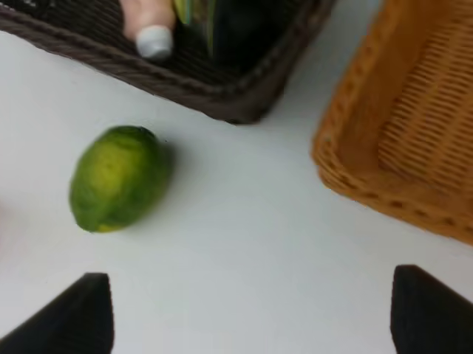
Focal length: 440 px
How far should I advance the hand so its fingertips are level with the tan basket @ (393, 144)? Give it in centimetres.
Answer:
Around 20.8 centimetres to go.
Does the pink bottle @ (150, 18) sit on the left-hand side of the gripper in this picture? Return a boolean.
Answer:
True
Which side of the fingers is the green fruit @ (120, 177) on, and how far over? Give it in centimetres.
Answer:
It comes to 8.3 centimetres left.
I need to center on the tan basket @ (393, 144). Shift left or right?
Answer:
The tan basket @ (393, 144)? right.
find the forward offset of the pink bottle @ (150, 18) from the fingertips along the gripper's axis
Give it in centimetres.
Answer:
28.7 centimetres or so.
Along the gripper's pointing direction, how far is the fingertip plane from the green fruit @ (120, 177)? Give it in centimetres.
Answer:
18.4 centimetres more.
